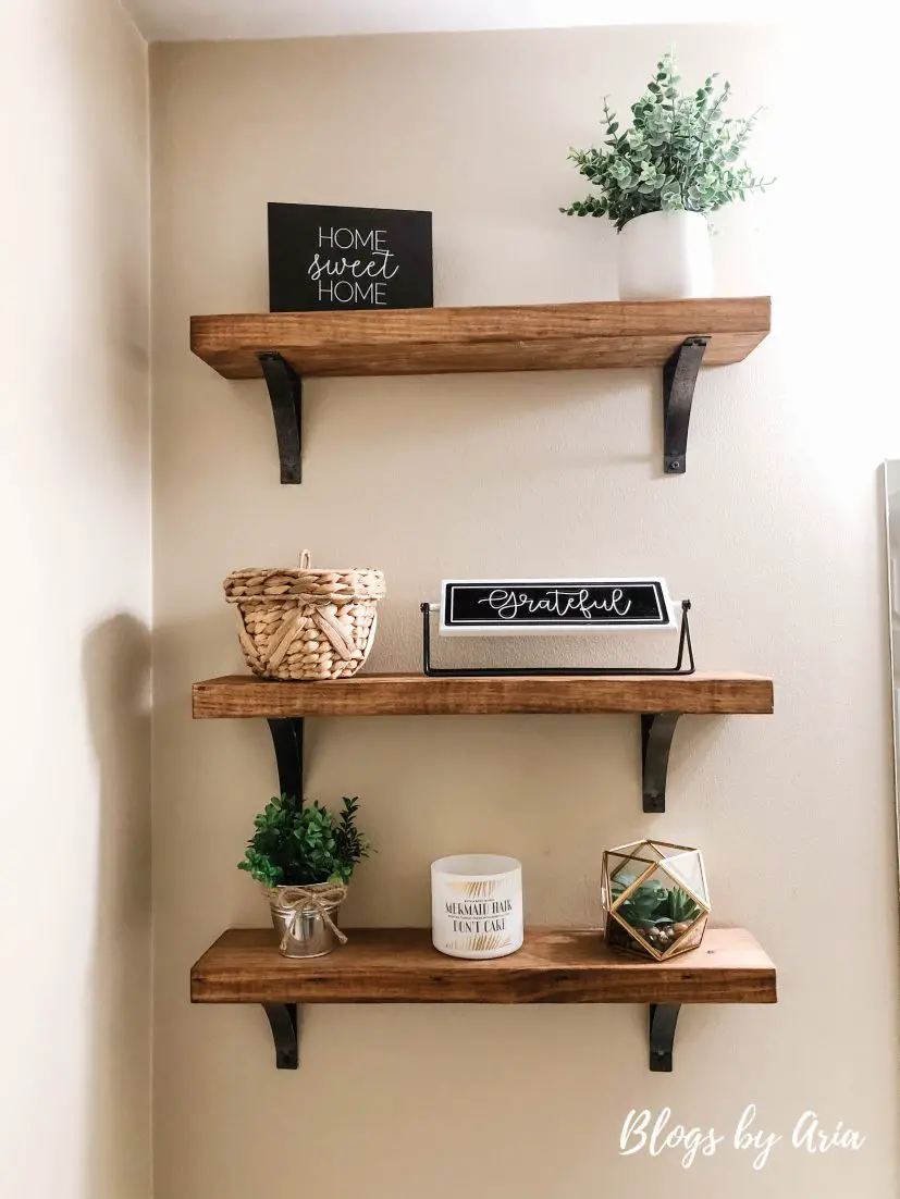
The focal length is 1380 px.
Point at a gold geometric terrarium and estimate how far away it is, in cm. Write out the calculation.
Position in the image: (654, 898)
Edges: (644, 841), (665, 959)
Size in the image = sqrt((665 - 644)**2 + (959 - 841)**2) = 120 px
Real size ~ 12.4 cm
Distance = focal length * real size / size in the image = 1380 * 12.4 / 120 = 142.6 cm
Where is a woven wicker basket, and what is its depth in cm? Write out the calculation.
Position in the image: (305, 620)
Edges: (237, 619), (375, 621)
Size in the image = sqrt((375 - 237)**2 + (621 - 619)**2) = 138 px
Real size ~ 14.0 cm
Distance = focal length * real size / size in the image = 1380 * 14.0 / 138 = 140.0 cm
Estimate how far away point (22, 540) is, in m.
1.30
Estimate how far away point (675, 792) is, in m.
1.55
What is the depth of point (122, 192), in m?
1.53
